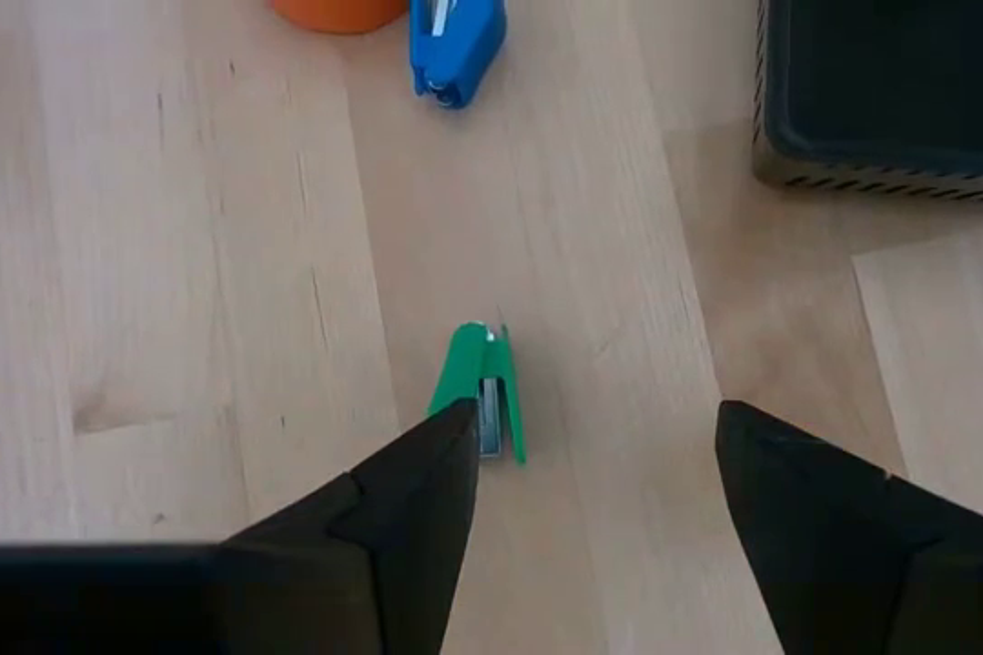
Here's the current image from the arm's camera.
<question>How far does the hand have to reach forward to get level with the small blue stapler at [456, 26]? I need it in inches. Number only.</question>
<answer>3.5</answer>
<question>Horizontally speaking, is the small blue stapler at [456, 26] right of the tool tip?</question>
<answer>No</answer>
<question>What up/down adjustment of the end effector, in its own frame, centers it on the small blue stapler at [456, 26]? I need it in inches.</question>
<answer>up by 3.0</answer>
